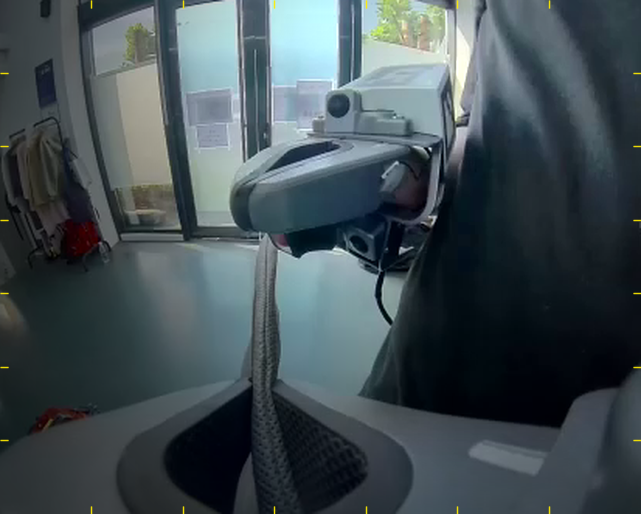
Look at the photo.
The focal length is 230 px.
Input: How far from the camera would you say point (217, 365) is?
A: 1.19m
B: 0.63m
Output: A
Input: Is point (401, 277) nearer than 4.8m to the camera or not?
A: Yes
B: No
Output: A
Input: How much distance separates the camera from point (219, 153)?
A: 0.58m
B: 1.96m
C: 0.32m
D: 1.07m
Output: B
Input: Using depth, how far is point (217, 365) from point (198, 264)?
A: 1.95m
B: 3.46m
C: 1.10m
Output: C
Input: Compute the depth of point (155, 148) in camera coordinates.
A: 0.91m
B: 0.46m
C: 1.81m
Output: C
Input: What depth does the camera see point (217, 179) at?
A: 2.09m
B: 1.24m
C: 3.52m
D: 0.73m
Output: A
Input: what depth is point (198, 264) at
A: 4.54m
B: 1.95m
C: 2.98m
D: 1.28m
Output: B
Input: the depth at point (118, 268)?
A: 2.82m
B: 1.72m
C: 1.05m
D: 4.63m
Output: B
